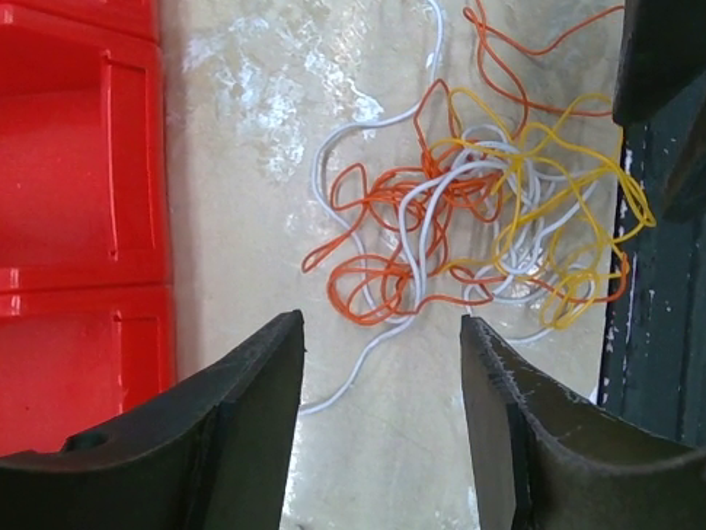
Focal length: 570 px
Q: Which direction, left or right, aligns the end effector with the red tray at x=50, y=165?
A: Easy: left.
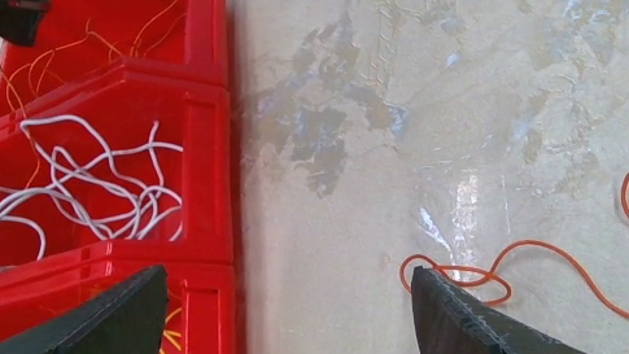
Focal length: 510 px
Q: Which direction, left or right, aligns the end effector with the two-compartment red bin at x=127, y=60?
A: Easy: left.
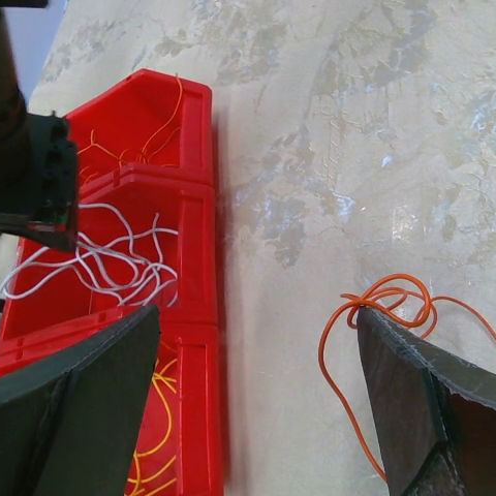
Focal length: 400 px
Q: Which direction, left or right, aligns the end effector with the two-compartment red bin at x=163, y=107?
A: Easy: left.
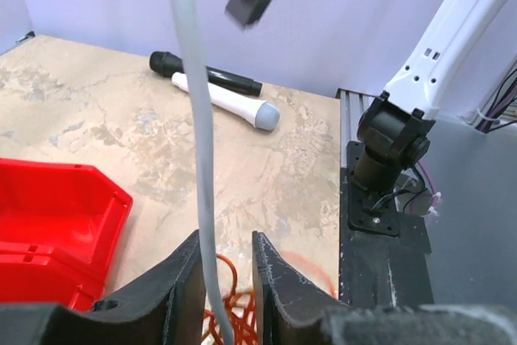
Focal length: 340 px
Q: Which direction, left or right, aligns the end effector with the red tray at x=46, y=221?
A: Easy: left.
